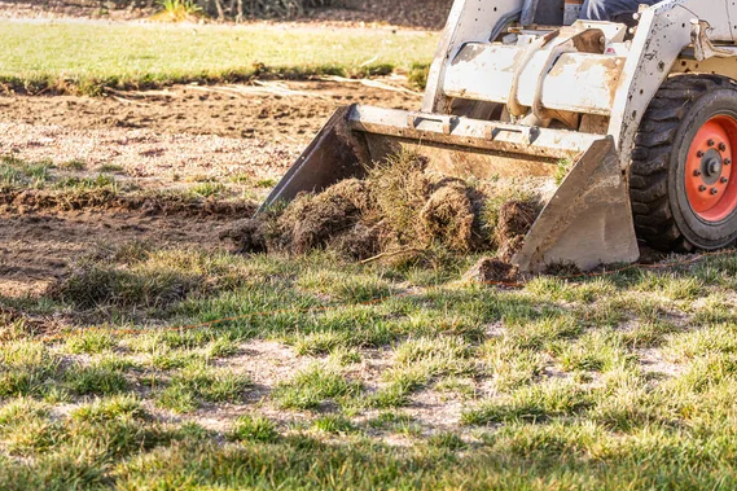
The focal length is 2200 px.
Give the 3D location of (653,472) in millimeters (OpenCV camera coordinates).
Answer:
(956, 760, 7394)

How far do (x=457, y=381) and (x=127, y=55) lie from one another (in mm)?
21899

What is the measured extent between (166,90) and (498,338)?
51.5 feet

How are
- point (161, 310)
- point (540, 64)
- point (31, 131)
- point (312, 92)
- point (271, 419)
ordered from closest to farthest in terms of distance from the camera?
point (271, 419), point (161, 310), point (540, 64), point (31, 131), point (312, 92)

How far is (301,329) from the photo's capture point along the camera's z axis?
10491 millimetres

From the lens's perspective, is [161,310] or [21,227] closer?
[161,310]

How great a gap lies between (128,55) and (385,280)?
19.0m

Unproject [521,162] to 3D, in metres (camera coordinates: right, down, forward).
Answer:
(0.93, -0.50, 13.39)

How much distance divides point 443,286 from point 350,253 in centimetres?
122

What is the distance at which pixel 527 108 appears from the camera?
557 inches

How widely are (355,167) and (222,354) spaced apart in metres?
5.12

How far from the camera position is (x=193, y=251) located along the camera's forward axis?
1284cm

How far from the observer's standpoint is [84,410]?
27.0 ft

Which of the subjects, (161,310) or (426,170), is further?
(426,170)

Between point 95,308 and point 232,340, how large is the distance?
103 cm

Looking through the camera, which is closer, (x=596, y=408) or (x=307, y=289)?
(x=596, y=408)

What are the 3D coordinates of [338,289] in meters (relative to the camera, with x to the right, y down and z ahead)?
(-0.16, 0.23, 11.60)

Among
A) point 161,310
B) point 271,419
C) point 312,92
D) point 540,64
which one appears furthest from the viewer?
point 312,92

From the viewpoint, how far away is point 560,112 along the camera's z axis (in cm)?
1395

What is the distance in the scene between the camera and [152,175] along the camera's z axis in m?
17.5

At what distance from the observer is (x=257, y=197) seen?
1616cm

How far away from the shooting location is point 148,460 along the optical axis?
7.32m

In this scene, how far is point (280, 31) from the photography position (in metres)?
41.2
